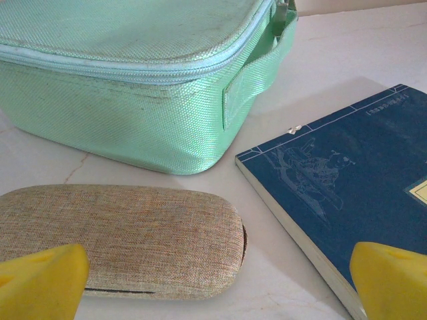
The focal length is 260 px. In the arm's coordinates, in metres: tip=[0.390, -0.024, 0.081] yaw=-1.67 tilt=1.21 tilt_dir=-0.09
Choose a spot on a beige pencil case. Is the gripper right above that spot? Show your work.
Beige pencil case: pixel (120, 236)
Spot straight below the gripper: (224, 304)
Error right in the picture ≈ -0.058 m
Error up in the picture ≈ 0.031 m
Picture right, in the arm's axes = (cos(yaw), sin(yaw)) = (cos(-1.67), sin(-1.67)) = (-0.099, -0.995)
Picture up, in the arm's axes = (-sin(yaw), cos(yaw)) = (0.995, -0.099)
Move = error right · picture right + error up · picture up = -0.058 · (-0.099, -0.995) + 0.031 · (0.995, -0.099) = (0.037, 0.055) m
Target = tip + move = (0.390, -0.024) + (0.037, 0.055) = (0.427, 0.031) m
Distance to move = √(0.037² + 0.055²) = 0.066 m
Lined up (within 0.02 m)? 0.066 ≥ 0.02, so no
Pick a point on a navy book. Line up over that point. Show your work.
Navy book: pixel (354, 187)
Spot straight below the gripper: (224, 304)
Error right in the picture ≈ 0.086 m
Error up in the picture ≈ 0.064 m
Picture right, in the arm's axes = (cos(yaw), sin(yaw)) = (cos(-1.67), sin(-1.67)) = (-0.099, -0.995)
Picture up, in the arm's axes = (-sin(yaw), cos(yaw)) = (0.995, -0.099)
Move = error right · picture right + error up · picture up = 0.086 · (-0.099, -0.995) + 0.064 · (0.995, -0.099) = (0.055, -0.092) m
Target = tip + move = (0.390, -0.024) + (0.055, -0.092) = (0.445, -0.116) m
Distance to move = √(0.055² + (-0.092)²) = 0.107 m
Lined up already (within 0.02 m)? 0.107 ≥ 0.02, so no
